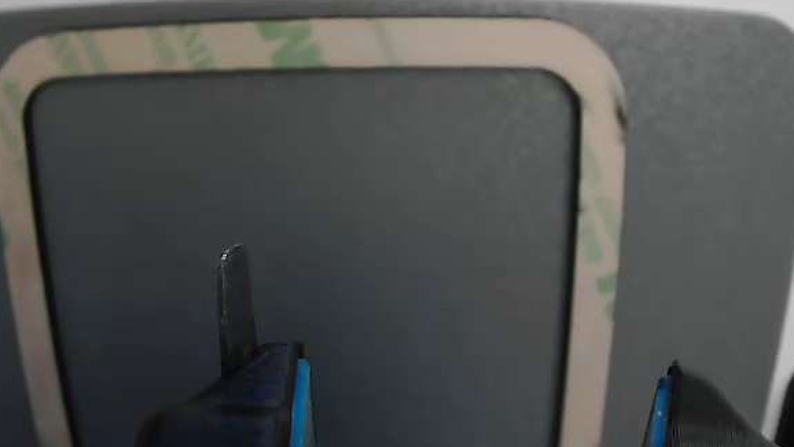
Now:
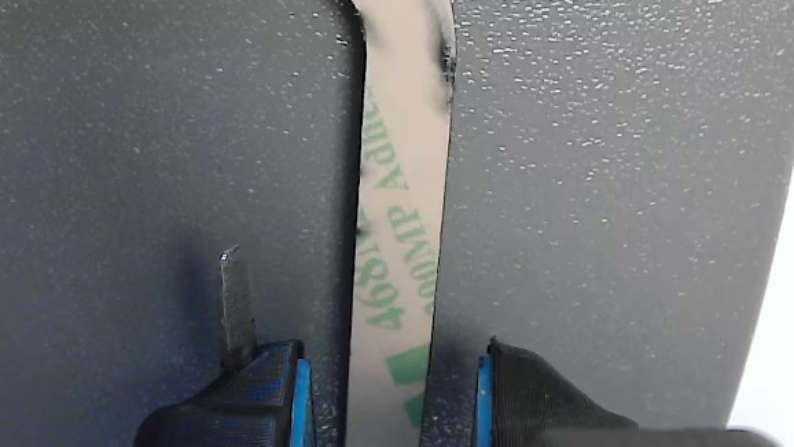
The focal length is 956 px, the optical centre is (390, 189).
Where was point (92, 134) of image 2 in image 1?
[431, 164]
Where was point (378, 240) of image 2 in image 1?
[591, 215]
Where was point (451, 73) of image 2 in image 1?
[624, 123]
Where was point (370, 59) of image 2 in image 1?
[583, 118]
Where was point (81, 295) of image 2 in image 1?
[420, 258]
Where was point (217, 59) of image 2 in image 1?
[502, 121]
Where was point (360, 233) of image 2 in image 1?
[581, 211]
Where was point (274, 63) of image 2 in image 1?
[532, 122]
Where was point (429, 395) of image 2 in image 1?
[617, 306]
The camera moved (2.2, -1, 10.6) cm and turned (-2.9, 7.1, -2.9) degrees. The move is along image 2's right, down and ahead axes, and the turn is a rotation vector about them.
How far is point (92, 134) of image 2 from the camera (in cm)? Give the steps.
Match in image 1: (431, 164)
Lens distortion: too large to triangulate
Depth by eye ≈ 11.9 cm
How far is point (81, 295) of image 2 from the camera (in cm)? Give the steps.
Match in image 1: (420, 258)
Lens distortion: too large to triangulate
Depth by eye ≈ 12.7 cm
